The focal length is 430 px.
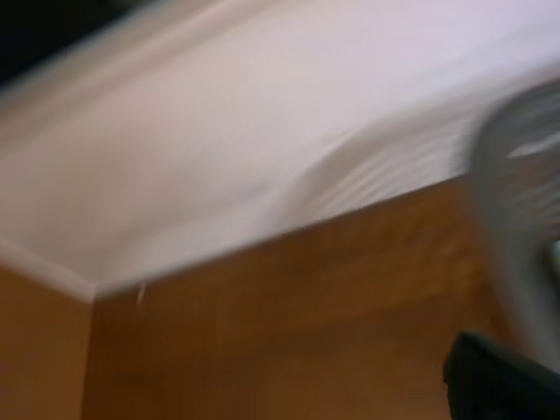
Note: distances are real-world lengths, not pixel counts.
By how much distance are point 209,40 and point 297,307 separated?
1.259 ft

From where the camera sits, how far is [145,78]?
411 mm

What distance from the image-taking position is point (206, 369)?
2.050ft

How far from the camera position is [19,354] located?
1.957 feet

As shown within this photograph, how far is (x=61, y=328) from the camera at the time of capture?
682 millimetres

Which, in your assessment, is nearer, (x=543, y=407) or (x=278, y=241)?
(x=543, y=407)

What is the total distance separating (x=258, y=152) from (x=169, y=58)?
160mm

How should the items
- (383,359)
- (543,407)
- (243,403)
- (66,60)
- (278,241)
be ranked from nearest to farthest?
(543,407) → (66,60) → (383,359) → (243,403) → (278,241)

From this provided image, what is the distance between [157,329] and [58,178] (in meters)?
0.308

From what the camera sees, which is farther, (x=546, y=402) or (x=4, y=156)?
(x=4, y=156)

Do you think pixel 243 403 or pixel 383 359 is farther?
pixel 243 403

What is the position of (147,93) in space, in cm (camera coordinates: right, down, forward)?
(-13.5, -11.9, 42.4)

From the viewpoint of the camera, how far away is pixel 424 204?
620mm

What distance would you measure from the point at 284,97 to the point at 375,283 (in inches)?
11.26

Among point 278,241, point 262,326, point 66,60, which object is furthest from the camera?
point 278,241

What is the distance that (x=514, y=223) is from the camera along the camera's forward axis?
423mm

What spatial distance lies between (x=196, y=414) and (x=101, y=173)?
0.359 metres

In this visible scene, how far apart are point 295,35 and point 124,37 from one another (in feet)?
0.543

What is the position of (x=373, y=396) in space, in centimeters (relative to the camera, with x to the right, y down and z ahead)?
(11.0, 22.3, 52.6)

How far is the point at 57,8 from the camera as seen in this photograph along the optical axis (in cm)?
40.8

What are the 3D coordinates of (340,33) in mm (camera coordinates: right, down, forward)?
(55, -163, 399)

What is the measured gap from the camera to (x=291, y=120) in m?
0.482

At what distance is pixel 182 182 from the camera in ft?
1.791
